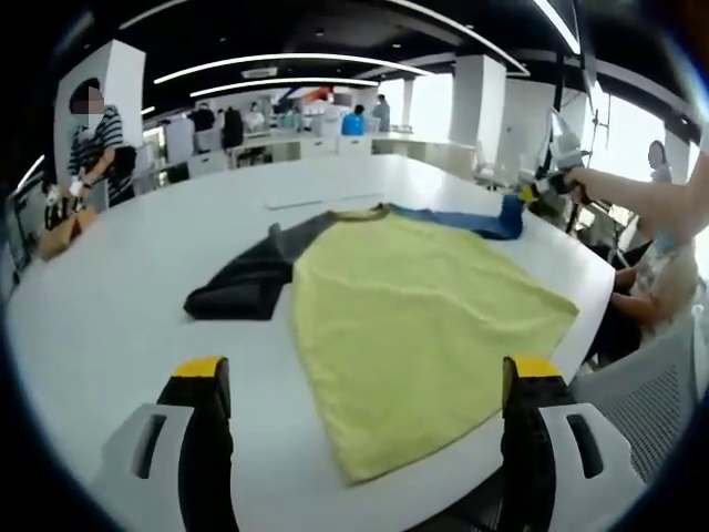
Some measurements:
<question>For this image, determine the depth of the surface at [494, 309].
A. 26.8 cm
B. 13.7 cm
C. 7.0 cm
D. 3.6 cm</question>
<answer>A.</answer>
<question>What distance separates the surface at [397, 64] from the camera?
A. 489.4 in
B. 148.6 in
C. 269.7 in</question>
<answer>B.</answer>
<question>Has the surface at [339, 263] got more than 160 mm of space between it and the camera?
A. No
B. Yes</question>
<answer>B.</answer>
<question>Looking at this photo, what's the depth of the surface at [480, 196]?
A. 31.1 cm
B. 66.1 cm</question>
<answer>B.</answer>
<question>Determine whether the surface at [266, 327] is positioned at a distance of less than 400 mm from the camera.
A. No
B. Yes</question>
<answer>B.</answer>
